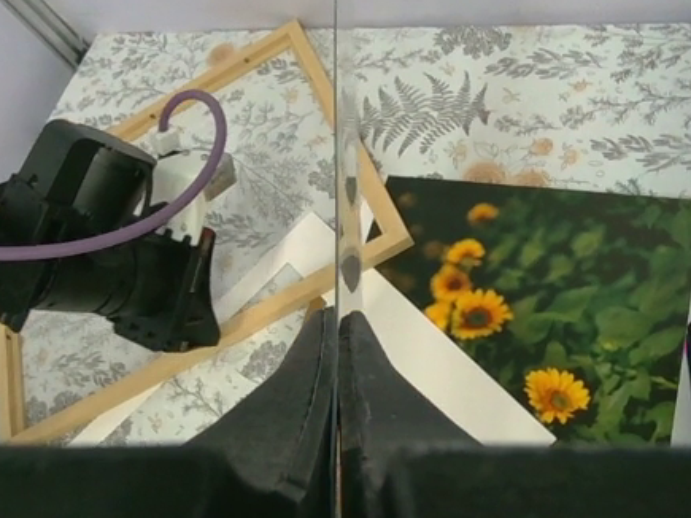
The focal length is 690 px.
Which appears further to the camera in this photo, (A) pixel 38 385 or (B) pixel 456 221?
(A) pixel 38 385

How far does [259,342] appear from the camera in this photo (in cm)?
61.5

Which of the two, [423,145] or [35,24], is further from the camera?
[35,24]

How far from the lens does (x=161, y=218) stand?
0.428 metres

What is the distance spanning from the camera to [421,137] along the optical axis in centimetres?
65.1

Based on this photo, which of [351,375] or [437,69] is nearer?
[351,375]

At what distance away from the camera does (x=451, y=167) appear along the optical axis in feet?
2.045

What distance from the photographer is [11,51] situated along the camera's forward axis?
893 millimetres

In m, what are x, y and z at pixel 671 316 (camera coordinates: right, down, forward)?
(0.233, 0.041, 0.492)

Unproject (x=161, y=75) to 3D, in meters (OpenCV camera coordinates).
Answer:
(-0.229, -0.228, 0.844)

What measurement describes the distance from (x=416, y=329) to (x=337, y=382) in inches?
18.29

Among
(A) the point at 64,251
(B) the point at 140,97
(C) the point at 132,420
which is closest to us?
(A) the point at 64,251

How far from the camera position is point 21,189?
0.416 metres

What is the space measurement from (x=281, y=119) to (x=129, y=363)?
0.293 metres

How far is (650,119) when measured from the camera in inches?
22.49

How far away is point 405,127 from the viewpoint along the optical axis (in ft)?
2.174

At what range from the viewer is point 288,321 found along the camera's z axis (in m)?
0.613

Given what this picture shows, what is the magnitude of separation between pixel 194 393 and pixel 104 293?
193 millimetres

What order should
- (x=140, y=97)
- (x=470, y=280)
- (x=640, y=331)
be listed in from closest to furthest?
(x=640, y=331)
(x=470, y=280)
(x=140, y=97)

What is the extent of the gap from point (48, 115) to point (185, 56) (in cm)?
25.2

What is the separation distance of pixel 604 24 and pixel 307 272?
1.180 feet

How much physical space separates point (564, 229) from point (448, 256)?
0.096 metres

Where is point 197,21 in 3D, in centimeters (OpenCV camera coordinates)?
(-18.2, -29.3, 83.6)
